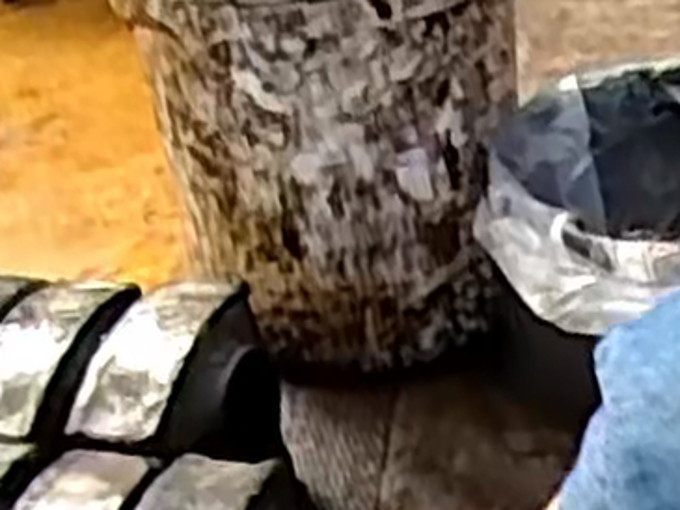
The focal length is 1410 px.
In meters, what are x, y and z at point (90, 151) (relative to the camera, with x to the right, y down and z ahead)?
(-0.244, -0.101, 1.399)

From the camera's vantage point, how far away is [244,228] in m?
1.00

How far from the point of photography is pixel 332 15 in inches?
35.13

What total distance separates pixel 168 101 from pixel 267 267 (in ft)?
0.45

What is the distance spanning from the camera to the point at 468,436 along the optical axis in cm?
100.2

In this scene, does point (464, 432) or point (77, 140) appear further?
point (77, 140)

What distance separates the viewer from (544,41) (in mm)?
1471

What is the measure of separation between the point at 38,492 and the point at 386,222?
32.1 cm

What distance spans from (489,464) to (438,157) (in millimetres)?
218

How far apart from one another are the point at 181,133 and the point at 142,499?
319 millimetres

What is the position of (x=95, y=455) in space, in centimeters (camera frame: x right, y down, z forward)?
(-13.7, 11.2, 80.3)

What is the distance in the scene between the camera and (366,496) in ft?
3.20

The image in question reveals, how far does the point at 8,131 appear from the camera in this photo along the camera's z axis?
143.8cm

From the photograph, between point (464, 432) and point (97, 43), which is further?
point (97, 43)

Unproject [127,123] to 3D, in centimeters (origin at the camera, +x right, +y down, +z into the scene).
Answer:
(-20.9, -13.0, 140.8)

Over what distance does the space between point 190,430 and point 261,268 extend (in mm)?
215

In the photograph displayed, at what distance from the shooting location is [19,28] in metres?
1.61

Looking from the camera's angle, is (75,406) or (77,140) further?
(77,140)

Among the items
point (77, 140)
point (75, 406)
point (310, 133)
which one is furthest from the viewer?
point (77, 140)

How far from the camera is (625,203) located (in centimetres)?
111.5

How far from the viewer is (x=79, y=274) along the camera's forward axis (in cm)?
127.3

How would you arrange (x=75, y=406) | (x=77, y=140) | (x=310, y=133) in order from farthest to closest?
1. (x=77, y=140)
2. (x=310, y=133)
3. (x=75, y=406)

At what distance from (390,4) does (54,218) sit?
53.9 cm
